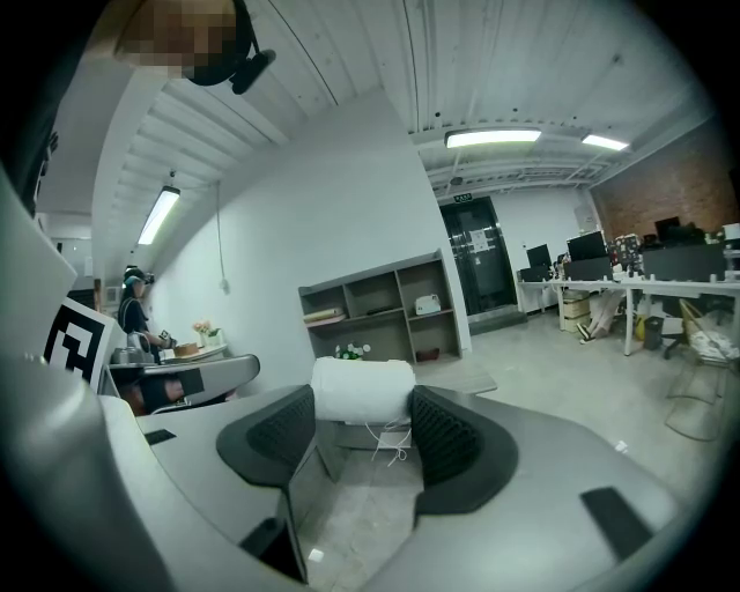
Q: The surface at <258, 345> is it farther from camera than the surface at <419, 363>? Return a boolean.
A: true
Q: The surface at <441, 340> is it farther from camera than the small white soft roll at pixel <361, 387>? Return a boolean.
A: true
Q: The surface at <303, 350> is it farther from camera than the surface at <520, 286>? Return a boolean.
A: false
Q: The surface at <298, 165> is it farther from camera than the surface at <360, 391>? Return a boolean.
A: true
